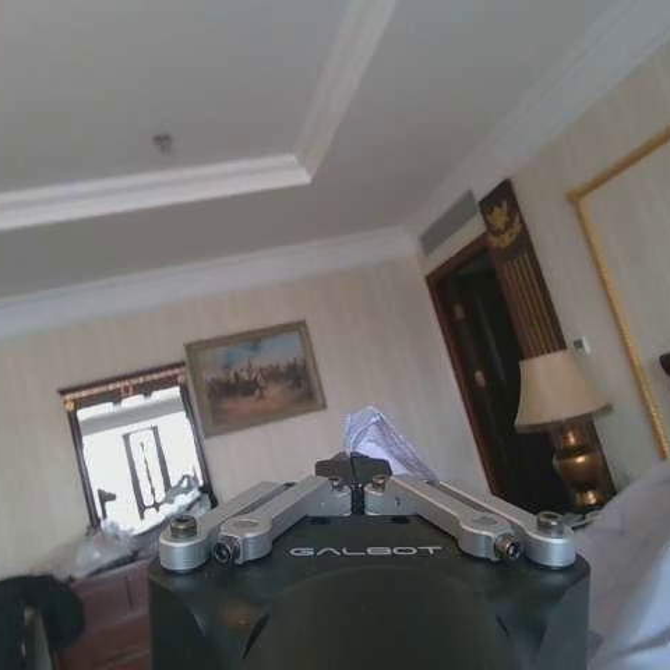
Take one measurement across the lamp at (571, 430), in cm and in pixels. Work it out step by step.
Physical size: about 61.7 cm
Edge pixels: (522, 360), (602, 473)
Size in pixels = sqrt((602 - 522)^2 + (473 - 360)^2) = 138 px
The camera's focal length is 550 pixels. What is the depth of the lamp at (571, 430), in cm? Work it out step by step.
Depth = focal length * physical size / size in pixels = 550 * 61.7 / 138 = 245.9 cm
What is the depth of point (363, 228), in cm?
386.0
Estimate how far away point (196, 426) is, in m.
3.396
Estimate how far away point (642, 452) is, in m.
2.461
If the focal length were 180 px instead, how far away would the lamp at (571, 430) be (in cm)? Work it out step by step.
Depth = focal length * physical size / size in pixels = 180 * 61.7 / 138 = 80.5 cm
